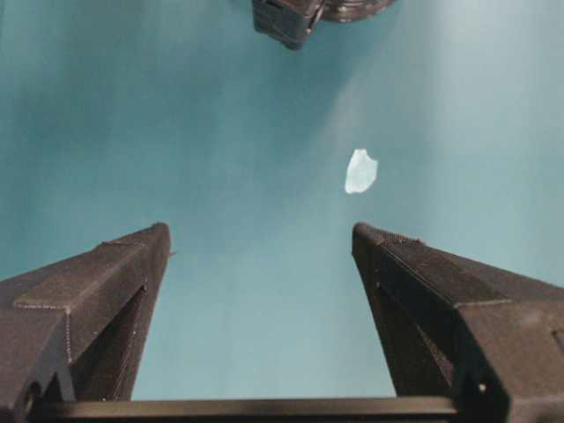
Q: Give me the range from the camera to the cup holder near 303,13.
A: 6.8 in
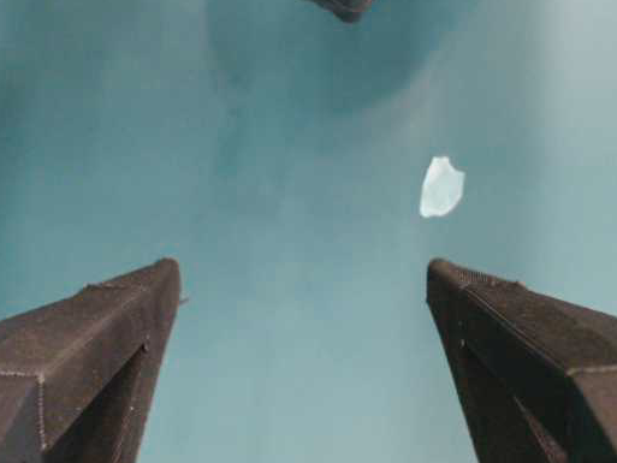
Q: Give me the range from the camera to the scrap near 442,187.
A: 9.2 in
